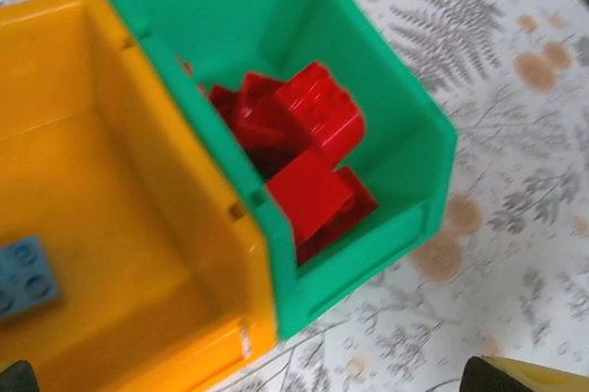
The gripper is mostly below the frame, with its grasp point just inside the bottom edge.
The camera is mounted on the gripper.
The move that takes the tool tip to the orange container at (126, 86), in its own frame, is 5.1 centimeters to the left, 4.2 centimeters up and 12.6 centimeters forward.
